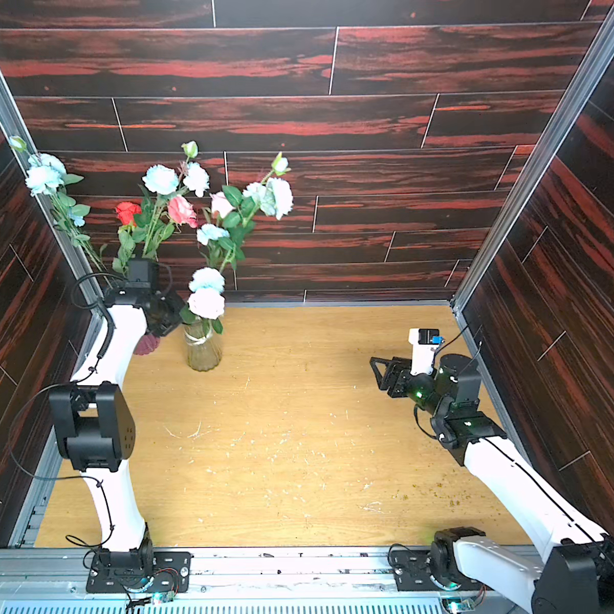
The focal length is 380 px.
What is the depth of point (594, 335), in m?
0.746
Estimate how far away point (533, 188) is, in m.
0.921
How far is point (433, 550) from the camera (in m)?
0.686
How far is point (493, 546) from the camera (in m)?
0.604
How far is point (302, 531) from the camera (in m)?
0.806
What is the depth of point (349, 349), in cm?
111.2
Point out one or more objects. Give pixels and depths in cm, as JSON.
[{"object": "white flower spray", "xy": [45, 174], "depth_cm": 80.7}]
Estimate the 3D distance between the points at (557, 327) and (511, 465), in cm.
49.0
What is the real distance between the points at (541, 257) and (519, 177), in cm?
21.1
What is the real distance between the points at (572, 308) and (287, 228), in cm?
67.2
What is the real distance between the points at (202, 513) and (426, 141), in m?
0.974
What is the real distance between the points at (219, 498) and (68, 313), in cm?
67.7
